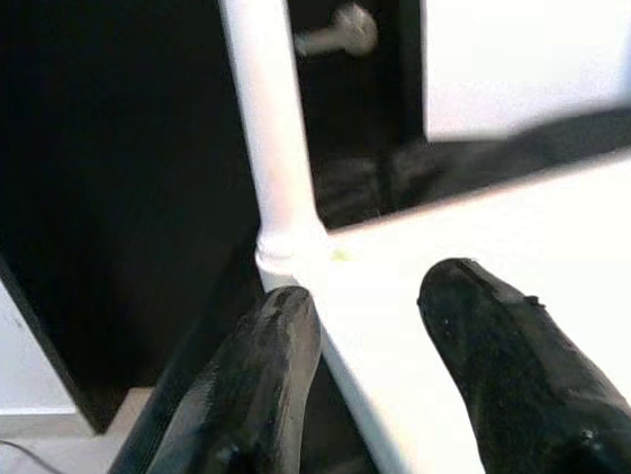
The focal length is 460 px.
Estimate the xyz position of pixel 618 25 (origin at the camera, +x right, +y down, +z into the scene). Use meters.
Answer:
(0.379, -0.265, 0.562)

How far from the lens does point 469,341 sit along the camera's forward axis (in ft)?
0.267

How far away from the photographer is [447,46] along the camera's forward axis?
0.603 metres

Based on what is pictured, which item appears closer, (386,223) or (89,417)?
(386,223)

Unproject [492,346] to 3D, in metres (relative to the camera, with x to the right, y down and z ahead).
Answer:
(0.029, 0.018, 0.073)

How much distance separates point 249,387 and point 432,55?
0.628m

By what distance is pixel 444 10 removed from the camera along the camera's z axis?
0.586m

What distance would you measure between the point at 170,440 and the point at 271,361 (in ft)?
0.056

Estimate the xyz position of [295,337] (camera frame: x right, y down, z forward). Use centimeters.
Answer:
(-0.3, 1.7, 7.9)

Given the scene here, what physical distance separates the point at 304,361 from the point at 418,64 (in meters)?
0.642

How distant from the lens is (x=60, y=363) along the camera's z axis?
0.984 m

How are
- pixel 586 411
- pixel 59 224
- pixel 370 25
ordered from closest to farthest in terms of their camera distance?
pixel 586 411 → pixel 370 25 → pixel 59 224

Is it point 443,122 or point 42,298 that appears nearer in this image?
point 443,122

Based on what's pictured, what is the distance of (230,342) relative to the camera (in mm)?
76

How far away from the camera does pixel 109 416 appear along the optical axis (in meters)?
1.032

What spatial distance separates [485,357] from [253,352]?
0.125 feet

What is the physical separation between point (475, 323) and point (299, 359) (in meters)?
0.031

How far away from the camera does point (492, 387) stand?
72 millimetres

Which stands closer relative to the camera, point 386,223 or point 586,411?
point 586,411

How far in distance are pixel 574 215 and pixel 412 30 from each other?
15.58 inches

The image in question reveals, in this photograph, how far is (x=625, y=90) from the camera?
594mm

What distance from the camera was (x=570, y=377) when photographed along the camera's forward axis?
0.060 meters

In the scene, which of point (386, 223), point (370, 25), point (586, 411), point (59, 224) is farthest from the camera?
point (59, 224)
